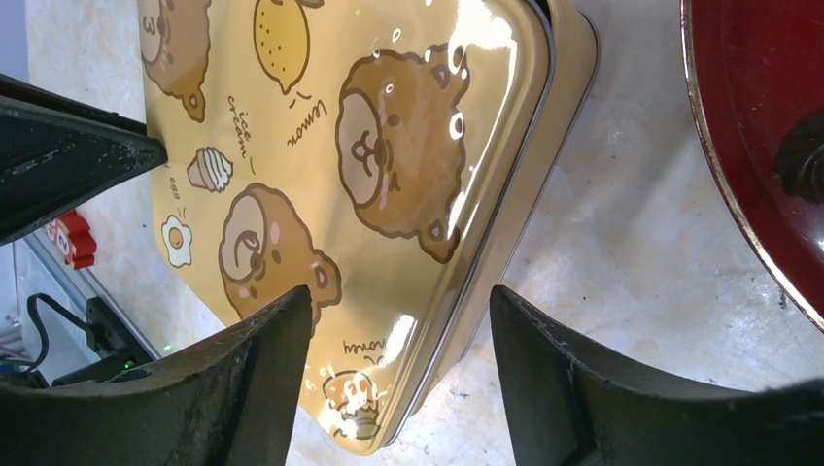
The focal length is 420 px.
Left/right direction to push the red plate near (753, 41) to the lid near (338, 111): left.
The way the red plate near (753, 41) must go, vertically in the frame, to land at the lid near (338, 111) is down.
